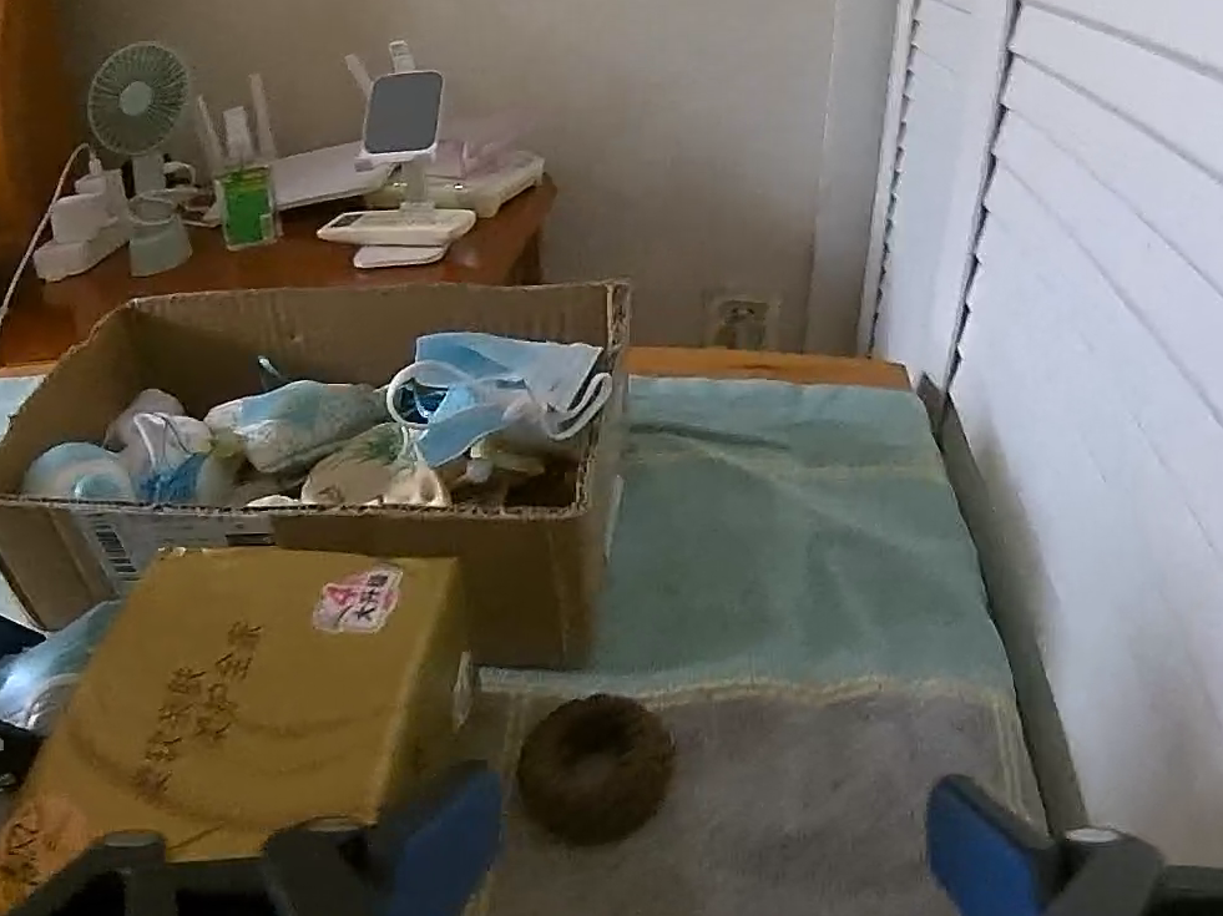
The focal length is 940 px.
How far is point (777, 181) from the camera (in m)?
0.900
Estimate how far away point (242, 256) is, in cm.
71.4
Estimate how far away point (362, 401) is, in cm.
34.1
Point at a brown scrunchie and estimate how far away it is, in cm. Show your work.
Pixel: (597, 763)
Endpoints: (541, 824), (652, 713)
Apparent size = √((652 - 541)² + (824 - 713)²) = 157 px
True size ≈ 4.3 cm
Depth = focal length · true size / apparent size = 940 · 4.3 / 157 = 25.7 cm
